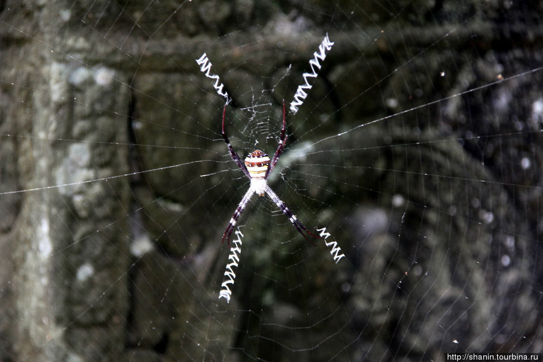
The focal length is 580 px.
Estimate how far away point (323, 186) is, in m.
0.13
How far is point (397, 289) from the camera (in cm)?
12.9
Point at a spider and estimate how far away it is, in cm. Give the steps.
Pixel: (259, 183)
Edge pixels: (227, 103), (311, 243)
Apparent span = sqrt((311 - 227)^2 + (243 - 103)^2) = 163 px
Real span ≈ 4.2 cm
Distance from the camera = focal length * real span / apparent span = 580 * 4.2 / 163 = 14.9 cm
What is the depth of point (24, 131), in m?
0.11
